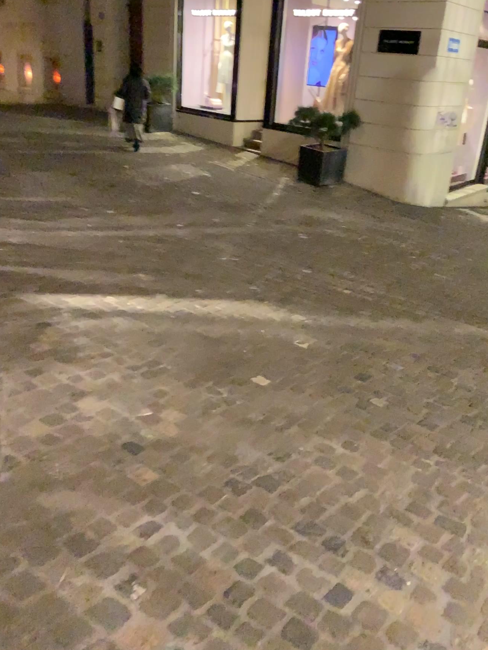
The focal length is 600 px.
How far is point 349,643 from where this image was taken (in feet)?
5.38

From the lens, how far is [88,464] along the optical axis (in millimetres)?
2269

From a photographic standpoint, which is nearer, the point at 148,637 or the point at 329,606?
the point at 148,637

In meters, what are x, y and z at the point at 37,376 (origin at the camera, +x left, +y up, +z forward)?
(0.98, -0.25, 2.88)

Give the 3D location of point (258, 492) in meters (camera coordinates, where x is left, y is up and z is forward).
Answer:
(-0.05, -0.62, 2.24)

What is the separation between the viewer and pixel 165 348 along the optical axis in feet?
11.1

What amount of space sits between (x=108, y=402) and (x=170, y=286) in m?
1.81

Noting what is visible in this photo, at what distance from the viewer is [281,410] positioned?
9.50ft

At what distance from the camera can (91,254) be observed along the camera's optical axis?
4838 mm

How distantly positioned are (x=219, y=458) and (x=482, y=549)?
1.02m

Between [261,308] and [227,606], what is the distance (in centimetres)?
271

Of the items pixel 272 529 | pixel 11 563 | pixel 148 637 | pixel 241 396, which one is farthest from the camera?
pixel 241 396

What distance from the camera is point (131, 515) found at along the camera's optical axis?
2020mm

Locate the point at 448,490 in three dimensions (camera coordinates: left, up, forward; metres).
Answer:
(-0.82, -0.66, 2.43)

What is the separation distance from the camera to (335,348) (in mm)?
3769

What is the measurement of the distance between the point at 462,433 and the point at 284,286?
2.20 meters

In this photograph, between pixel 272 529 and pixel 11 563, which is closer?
pixel 11 563

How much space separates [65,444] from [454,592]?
1.48 m

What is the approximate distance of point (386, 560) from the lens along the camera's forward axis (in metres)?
1.97

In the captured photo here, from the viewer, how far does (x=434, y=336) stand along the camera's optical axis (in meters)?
4.22

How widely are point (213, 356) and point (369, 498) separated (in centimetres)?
135

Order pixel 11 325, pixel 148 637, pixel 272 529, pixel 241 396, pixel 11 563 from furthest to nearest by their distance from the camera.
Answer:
1. pixel 11 325
2. pixel 241 396
3. pixel 272 529
4. pixel 11 563
5. pixel 148 637
